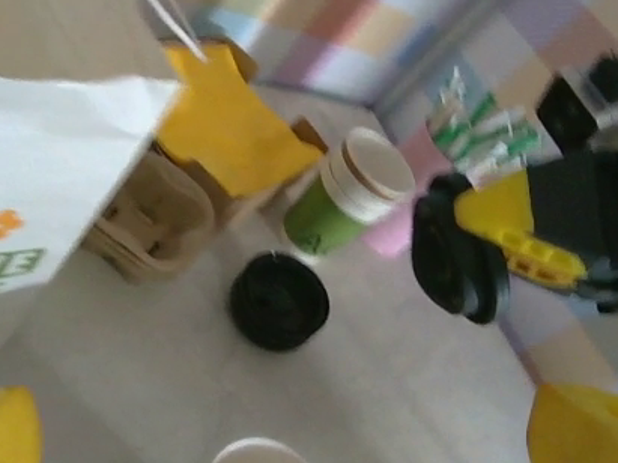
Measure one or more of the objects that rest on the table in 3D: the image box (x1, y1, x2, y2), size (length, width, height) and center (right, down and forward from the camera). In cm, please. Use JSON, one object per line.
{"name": "black plastic lid", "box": [229, 253, 329, 352], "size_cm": [8.6, 8.4, 4.8], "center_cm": [-3.5, 7.1, 56.0]}

